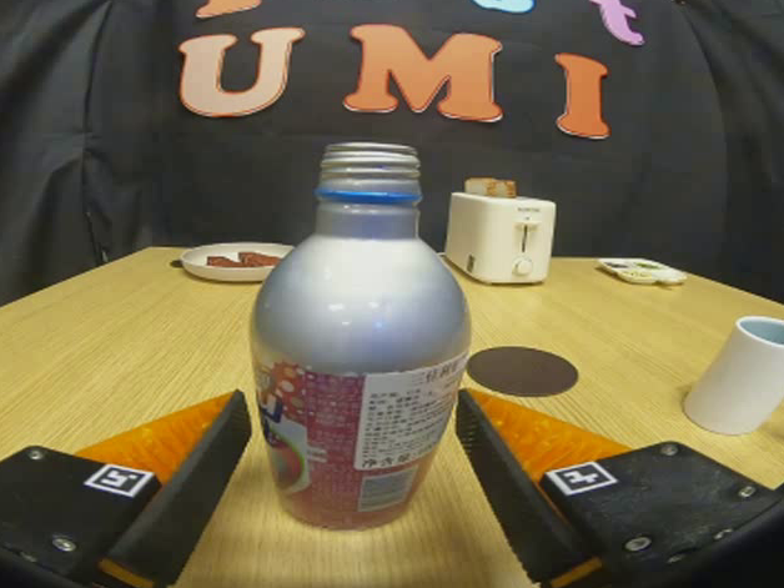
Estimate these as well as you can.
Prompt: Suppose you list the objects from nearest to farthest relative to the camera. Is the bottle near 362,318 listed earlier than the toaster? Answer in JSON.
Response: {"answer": "yes"}

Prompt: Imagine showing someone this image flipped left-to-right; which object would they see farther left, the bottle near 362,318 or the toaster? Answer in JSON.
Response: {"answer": "the toaster"}

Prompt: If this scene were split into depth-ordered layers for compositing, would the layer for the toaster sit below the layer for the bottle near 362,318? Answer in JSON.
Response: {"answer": "yes"}

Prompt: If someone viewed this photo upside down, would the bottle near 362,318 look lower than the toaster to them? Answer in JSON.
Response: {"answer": "no"}

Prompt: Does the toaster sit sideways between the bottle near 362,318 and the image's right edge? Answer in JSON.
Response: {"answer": "yes"}

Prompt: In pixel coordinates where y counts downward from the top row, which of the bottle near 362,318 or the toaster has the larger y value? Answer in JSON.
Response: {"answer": "the bottle"}

